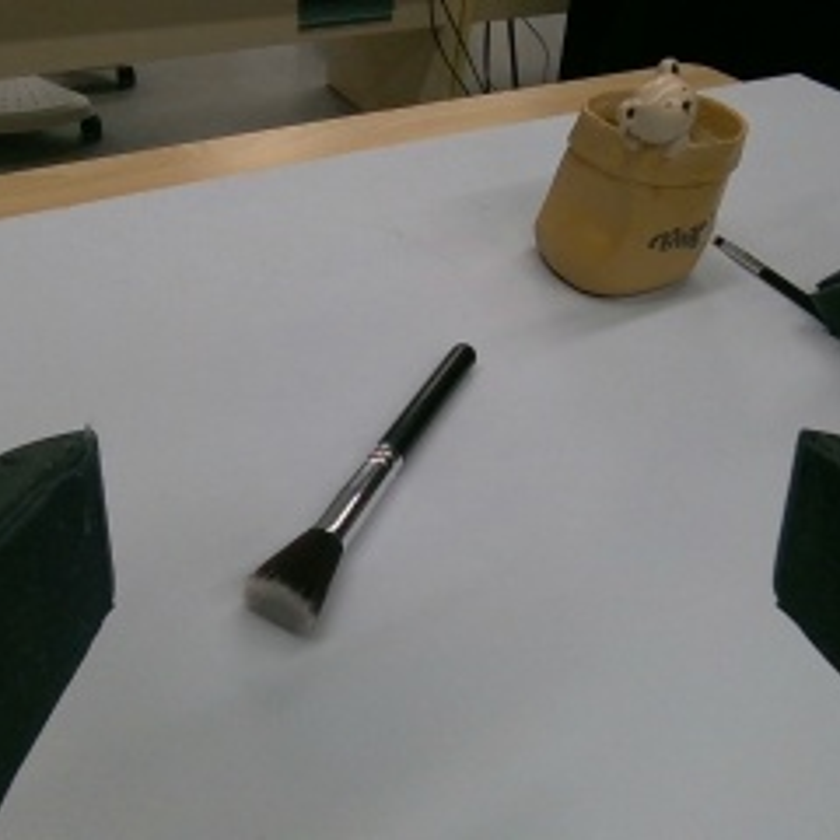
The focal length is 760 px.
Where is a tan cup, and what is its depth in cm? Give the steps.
Pixel: (624, 225)
Edges: (561, 163), (712, 219)
Apparent size = √((712 - 561)² + (219 - 163)²) = 161 px
Real size ≈ 7.4 cm
Distance = focal length × real size / apparent size = 760 × 7.4 / 161 = 34.9 cm
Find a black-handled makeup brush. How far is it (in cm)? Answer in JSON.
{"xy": [288, 582], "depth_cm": 22.4}
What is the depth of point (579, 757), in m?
0.206
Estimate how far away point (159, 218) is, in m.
0.403
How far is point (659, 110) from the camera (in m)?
0.304
